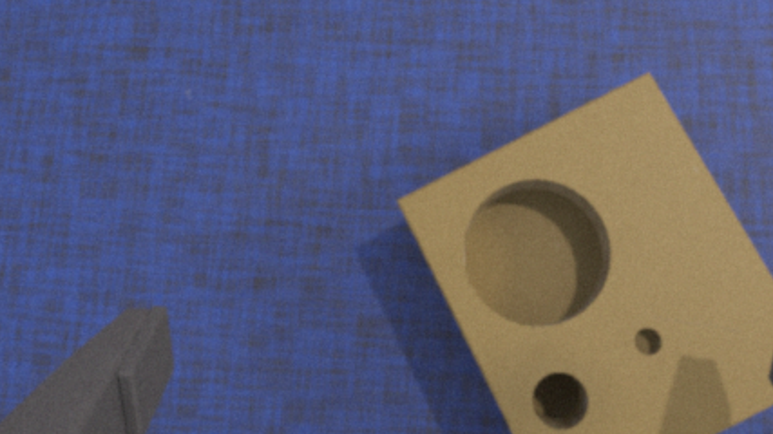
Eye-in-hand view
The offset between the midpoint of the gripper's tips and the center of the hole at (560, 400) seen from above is 2.1 cm.
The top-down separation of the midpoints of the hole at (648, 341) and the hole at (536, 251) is 2.8 cm.
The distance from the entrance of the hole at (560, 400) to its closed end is 1.7 cm.
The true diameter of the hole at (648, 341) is 0.5 cm.
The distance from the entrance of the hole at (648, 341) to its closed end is 0.4 cm.
